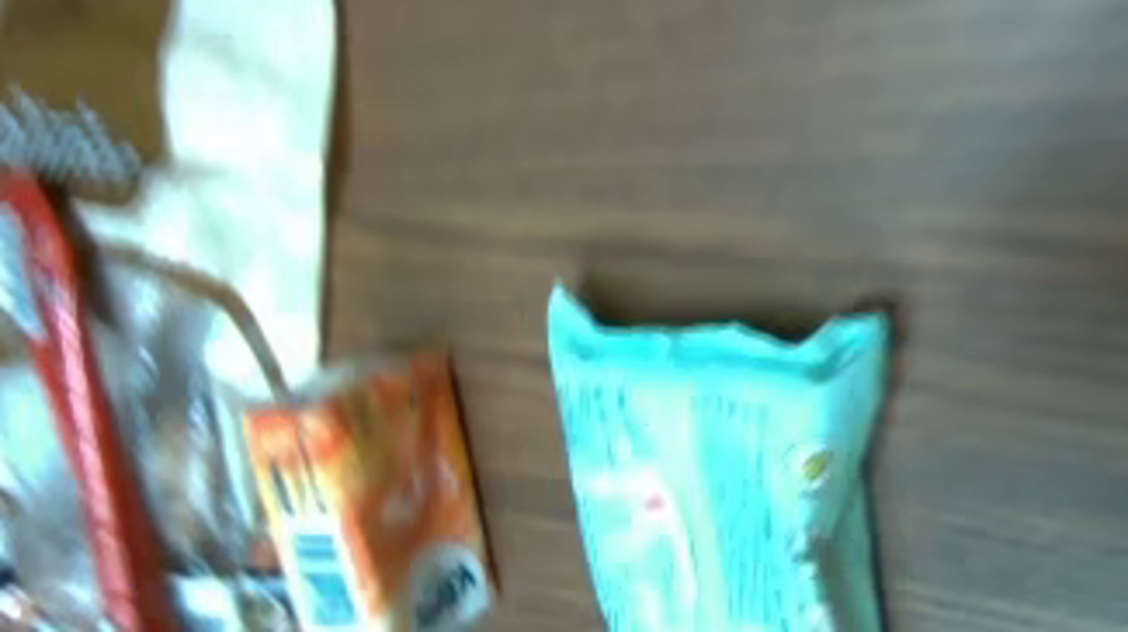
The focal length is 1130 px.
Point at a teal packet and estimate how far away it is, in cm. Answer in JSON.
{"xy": [716, 414], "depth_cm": 24.0}
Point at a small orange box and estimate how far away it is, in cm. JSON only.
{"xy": [362, 460], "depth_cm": 26.3}
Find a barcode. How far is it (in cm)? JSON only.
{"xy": [331, 612], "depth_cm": 26.8}
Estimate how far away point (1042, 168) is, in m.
0.22
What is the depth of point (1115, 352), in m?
0.23
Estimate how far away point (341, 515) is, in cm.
25.8
